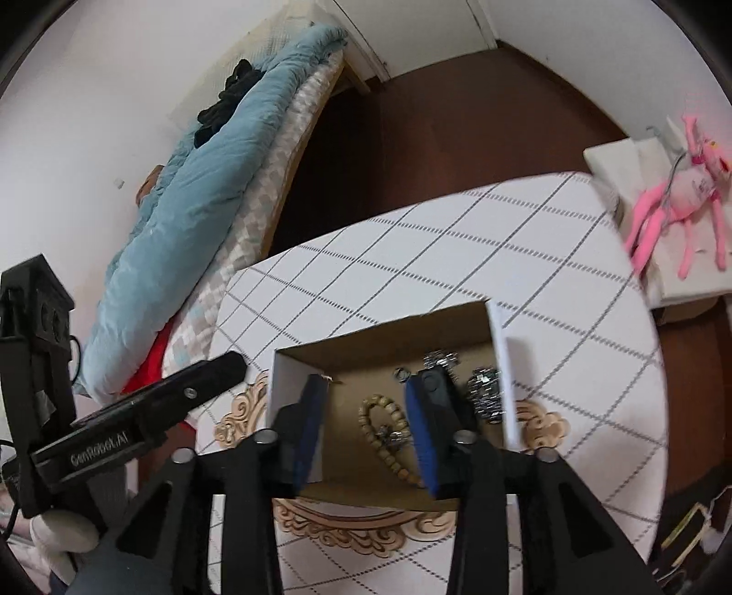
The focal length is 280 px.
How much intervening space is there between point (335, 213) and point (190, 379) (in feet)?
3.500

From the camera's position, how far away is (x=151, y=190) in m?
1.203

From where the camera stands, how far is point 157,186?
3.954 feet

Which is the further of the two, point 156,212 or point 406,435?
point 156,212

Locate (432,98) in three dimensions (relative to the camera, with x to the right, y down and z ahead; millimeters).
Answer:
(355, -1112, 1139)

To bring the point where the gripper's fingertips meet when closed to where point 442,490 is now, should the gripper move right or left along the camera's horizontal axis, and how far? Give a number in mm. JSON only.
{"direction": "right", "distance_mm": 21}

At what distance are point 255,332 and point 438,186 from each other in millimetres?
802

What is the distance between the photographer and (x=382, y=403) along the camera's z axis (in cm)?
22.2

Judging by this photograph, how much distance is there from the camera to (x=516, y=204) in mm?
234

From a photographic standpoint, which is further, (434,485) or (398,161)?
(398,161)

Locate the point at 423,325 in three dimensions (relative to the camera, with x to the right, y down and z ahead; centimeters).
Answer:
(3.8, 0.9, 17.7)

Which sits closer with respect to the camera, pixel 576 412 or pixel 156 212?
pixel 576 412

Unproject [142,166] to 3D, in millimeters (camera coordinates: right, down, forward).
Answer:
(-1693, -1102, 1431)

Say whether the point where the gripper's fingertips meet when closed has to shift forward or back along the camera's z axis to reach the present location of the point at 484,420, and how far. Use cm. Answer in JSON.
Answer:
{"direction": "forward", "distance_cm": 5.1}

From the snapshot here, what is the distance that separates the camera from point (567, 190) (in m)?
0.208

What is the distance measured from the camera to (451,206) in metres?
0.272

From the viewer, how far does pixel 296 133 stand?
2.309ft

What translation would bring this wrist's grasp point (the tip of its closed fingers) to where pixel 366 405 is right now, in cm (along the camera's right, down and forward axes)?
(0.1, 4.3, 10.1)

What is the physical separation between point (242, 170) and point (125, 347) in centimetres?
42.2

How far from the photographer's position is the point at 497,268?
0.223 metres

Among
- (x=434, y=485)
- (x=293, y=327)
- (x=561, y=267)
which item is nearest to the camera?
(x=434, y=485)

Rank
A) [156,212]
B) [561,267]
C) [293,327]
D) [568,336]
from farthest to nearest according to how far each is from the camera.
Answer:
[156,212] > [293,327] > [561,267] > [568,336]

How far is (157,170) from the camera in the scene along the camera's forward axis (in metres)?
1.394

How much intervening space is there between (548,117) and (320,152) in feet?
3.911

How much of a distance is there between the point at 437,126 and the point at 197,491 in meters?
1.343

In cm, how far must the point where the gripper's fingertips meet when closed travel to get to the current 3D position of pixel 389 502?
8.2

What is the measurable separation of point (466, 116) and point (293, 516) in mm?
1389
